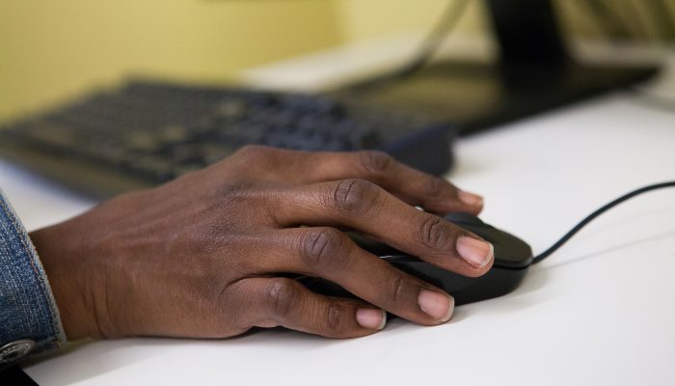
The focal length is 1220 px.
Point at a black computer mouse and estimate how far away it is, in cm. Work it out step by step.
Pixel: (450, 281)
Endpoints: (298, 279), (531, 260)
Size in the image = √((531 − 298)² + (279 − 260)²) = 234 px
True size ≈ 9.6 cm
Distance = focal length × true size / size in the image = 1220 × 9.6 / 234 = 50.1 cm
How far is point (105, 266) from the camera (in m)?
0.545
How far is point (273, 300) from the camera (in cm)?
49.7
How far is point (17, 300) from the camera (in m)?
0.519
